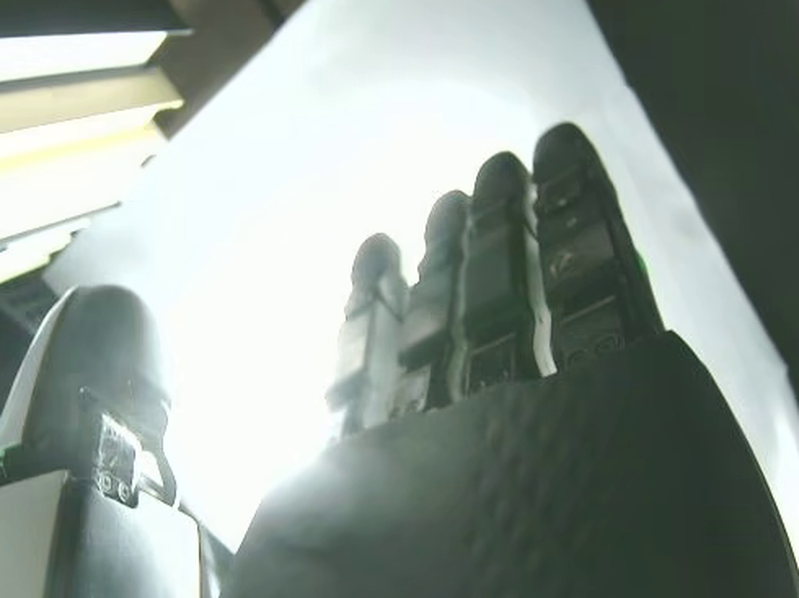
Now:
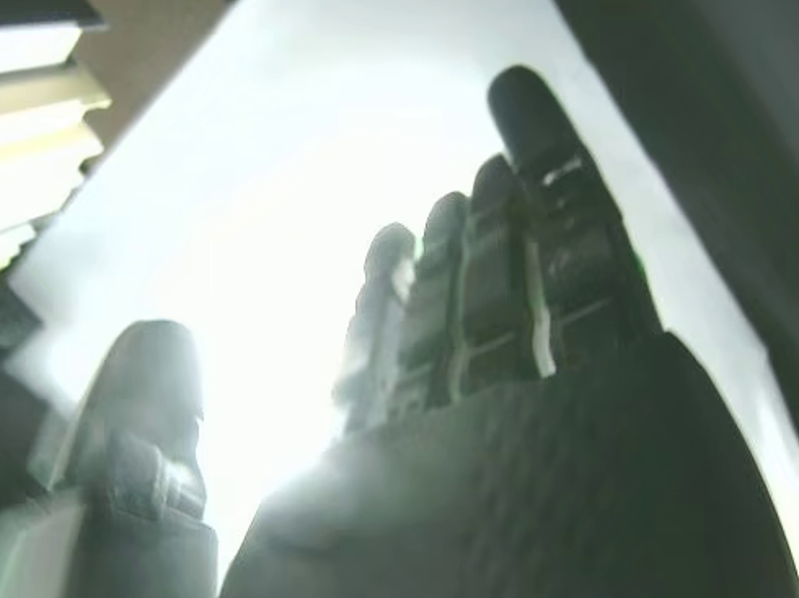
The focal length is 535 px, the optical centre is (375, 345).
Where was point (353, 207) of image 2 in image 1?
[392, 214]
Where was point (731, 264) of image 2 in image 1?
[753, 281]
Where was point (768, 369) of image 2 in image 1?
[787, 384]
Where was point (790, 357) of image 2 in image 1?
out of view
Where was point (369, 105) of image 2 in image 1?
[414, 118]
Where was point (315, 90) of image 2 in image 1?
[363, 102]
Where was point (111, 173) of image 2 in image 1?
[160, 174]
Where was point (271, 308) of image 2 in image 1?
[305, 310]
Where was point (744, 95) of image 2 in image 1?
[771, 121]
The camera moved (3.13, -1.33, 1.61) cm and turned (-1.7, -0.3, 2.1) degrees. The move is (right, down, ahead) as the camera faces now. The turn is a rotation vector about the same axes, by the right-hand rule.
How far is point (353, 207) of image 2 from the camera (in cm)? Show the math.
In image 1: (392, 214)
Lens distortion: small
With the camera's turn undone = (392, 214) rotated by (1.7, 0.3, -2.1) degrees = (390, 196)
Disparity in x = 390 - 353 = 37 px
Pixels from centre = 390 - 375 = 15 px
Depth = (focal length * move right - pixels from centre * move ahead) / disparity = (535 * 3.13 - 15 * 1.61) / 37 = (1674.55 - 24.15) / 37 = 1650.4 / 37 = 44.6 cm
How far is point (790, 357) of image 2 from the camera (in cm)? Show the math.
In image 1: out of view, so can't triangulate
Estimated depth ~ 42.2 cm
